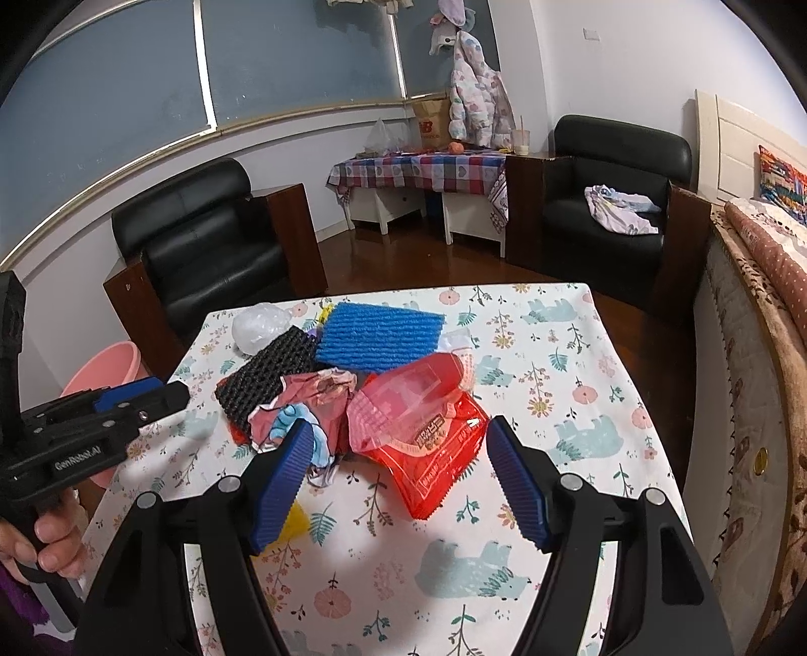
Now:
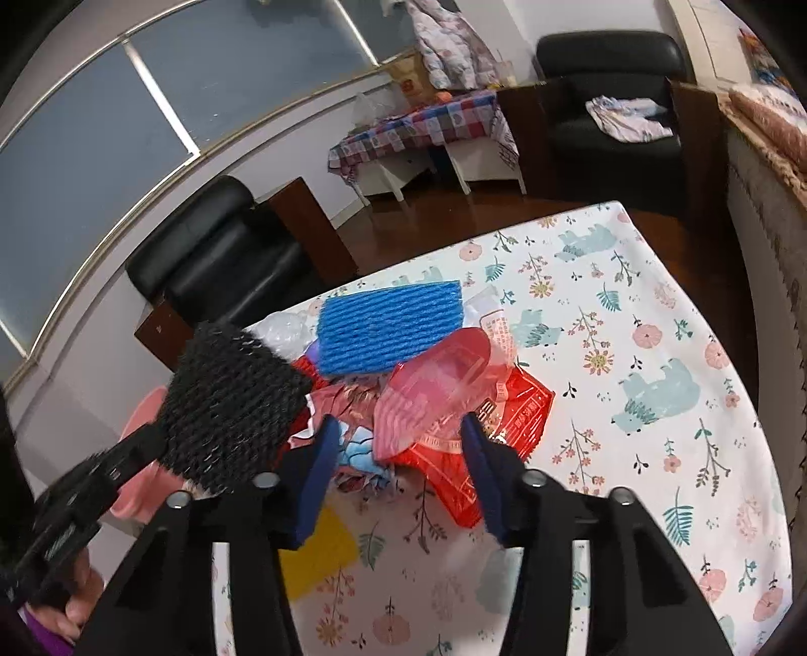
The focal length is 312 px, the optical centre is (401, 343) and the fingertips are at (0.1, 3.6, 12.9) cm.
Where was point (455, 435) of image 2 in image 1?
[410, 440]
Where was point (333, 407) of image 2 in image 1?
[301, 391]
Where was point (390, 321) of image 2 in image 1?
[379, 333]
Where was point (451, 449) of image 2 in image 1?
[409, 451]
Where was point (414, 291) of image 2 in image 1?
[405, 314]
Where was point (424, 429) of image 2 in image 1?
[388, 432]
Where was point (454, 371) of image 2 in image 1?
[418, 388]
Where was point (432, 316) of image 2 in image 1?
[413, 338]
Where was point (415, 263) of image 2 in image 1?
[399, 295]
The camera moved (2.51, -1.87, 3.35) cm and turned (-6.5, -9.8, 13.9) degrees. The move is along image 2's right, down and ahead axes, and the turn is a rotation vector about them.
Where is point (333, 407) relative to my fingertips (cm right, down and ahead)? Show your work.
In image 1: (301, 391)
Lens distortion: small
Corrected for the turn = (301, 391) rotated by (6.5, 9.8, -13.9) degrees = (367, 370)
Disparity in y = 370 − 407 = -37 px
Pixels from centre = 370 − 343 = 27 px
Depth = (focal length × move down − pixels from centre × move ahead) ÷ disparity = (312 × (-1.87) − 27 × 3.35) ÷ (-37) = (-583.44 − 90.45) ÷ (-37) = -673.89 ÷ (-37) = 18.2 cm
Right of the camera ≈ -4.1 cm
Down from the camera ≈ 3.9 cm
From the fingertips = (right, down, depth) − fingertips = (-4.1, 3.9, 18.2) − (0.1, 3.6, 12.9) = (-4.2, 0.3, 5.3) cm
Between the fingers? no
